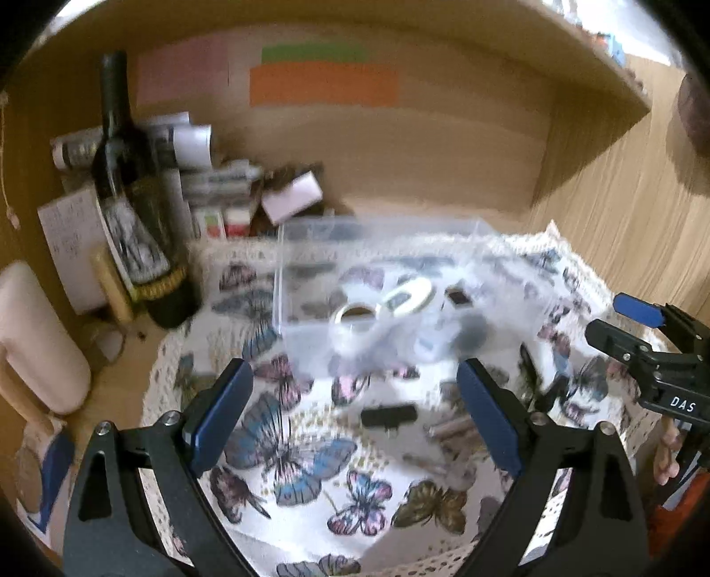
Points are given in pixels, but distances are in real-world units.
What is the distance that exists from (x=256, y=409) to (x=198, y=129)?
10.26 inches

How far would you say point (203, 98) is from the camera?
0.259m

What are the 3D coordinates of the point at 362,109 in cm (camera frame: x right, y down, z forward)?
(1.0, -24.7, 32.2)

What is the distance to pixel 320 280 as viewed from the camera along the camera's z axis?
1.063ft

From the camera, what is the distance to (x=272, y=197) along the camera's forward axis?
307 mm

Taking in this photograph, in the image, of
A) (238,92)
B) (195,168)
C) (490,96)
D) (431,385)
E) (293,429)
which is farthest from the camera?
(490,96)

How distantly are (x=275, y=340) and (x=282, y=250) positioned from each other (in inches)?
3.28

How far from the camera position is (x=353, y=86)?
0.298 metres

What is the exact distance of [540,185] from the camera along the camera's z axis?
42.5cm

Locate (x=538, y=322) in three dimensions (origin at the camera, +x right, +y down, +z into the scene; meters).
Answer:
(0.189, 0.037, 0.235)

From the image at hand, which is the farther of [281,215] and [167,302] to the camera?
[281,215]

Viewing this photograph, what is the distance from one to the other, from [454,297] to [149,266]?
326 mm

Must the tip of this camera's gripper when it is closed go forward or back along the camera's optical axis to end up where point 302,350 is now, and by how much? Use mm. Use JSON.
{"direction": "forward", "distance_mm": 57}

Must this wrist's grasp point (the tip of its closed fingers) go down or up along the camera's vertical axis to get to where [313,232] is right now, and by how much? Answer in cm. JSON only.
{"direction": "up", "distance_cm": 9.7}

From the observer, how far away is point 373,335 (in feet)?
0.622

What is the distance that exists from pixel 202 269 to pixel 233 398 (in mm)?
256

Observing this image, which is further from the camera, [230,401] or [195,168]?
[195,168]

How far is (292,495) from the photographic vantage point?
14.2 centimetres

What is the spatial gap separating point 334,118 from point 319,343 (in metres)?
0.305

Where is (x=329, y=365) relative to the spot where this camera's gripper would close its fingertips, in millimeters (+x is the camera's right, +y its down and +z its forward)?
(-20, 26, 75)

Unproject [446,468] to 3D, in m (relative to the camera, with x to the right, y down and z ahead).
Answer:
(0.068, 0.135, 0.162)

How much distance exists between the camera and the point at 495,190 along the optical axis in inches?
17.19

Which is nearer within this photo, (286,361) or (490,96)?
(286,361)

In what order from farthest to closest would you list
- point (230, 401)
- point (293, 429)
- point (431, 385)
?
point (431, 385) > point (293, 429) > point (230, 401)

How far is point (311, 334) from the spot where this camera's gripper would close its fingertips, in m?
0.055

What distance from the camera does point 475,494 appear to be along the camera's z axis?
0.142 meters

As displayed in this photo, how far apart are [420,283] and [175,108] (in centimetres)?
40.6
